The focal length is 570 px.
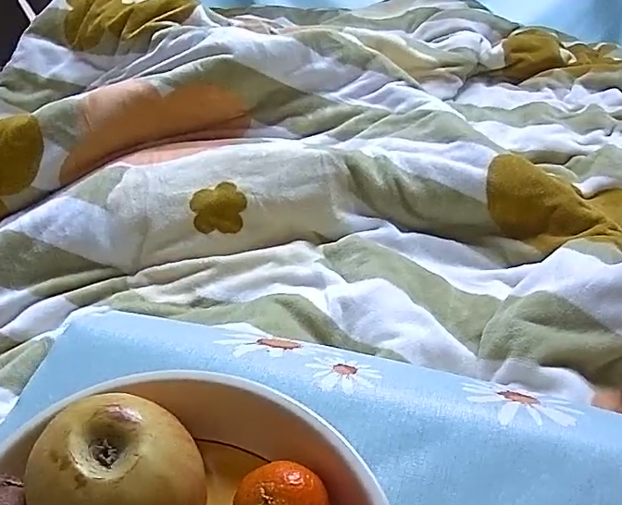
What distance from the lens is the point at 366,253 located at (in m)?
0.575

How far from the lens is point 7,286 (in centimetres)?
63.2

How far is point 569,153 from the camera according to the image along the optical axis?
70.6 cm

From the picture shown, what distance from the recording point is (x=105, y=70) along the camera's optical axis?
87.3 cm

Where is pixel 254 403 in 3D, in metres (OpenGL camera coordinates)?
(-0.023, -0.060, -0.221)

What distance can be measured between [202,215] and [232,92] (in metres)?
0.222

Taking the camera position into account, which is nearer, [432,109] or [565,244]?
[565,244]

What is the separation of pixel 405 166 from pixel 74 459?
1.743 feet

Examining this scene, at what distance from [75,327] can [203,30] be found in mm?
609

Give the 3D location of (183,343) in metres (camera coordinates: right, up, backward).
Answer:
(-0.069, -0.049, -0.303)

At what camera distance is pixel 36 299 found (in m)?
0.622

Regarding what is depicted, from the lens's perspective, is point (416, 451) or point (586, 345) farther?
point (586, 345)

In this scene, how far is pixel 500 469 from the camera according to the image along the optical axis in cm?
21.9

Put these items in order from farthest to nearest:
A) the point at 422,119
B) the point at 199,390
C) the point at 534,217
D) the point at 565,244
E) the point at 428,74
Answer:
the point at 428,74 → the point at 422,119 → the point at 534,217 → the point at 565,244 → the point at 199,390

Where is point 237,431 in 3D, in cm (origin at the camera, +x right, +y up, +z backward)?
(-3.1, -7.5, -22.8)

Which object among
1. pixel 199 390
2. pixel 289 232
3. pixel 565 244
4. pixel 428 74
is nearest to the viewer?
pixel 199 390

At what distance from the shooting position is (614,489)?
204 mm

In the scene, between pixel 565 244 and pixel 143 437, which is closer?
pixel 143 437

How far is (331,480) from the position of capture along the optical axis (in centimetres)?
19.6

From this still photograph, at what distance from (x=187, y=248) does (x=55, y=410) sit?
0.416 m

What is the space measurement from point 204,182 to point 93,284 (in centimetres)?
17.5

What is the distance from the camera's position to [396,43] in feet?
2.883

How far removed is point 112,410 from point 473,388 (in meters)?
0.167
